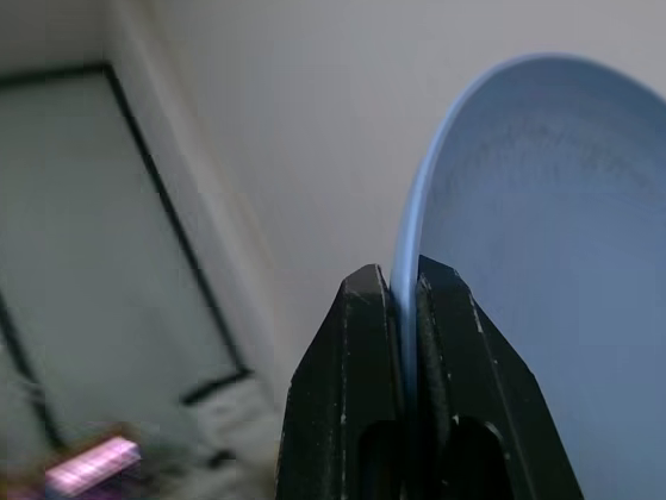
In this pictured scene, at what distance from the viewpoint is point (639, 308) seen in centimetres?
15.5

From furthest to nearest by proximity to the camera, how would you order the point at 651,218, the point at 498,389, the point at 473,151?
1. the point at 651,218
2. the point at 473,151
3. the point at 498,389

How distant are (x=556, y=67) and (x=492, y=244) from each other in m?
0.058

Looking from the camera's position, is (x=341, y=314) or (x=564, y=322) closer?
(x=341, y=314)

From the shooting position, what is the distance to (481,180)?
129mm

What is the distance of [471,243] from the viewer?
0.124m

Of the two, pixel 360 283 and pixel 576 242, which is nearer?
pixel 360 283

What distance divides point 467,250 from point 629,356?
0.069m

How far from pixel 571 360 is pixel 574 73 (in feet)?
0.289

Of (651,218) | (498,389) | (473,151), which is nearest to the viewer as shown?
(498,389)

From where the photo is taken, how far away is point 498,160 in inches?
5.22

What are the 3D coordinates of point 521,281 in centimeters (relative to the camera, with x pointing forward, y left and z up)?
(13.3, -5.4, -0.9)

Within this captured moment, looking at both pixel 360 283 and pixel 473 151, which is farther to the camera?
pixel 473 151

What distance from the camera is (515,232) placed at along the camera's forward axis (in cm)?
13.6

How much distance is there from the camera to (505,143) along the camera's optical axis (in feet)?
0.439

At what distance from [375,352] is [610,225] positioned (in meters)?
0.133

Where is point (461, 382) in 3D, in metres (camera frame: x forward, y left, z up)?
(0.063, -0.017, -0.018)

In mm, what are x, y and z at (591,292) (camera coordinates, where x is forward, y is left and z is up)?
(147, -82, -13)

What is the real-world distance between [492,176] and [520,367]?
0.077 metres

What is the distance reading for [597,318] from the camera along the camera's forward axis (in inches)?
5.64

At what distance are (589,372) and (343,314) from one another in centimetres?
9.6

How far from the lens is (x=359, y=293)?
77 millimetres

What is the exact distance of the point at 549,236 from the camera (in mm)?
144
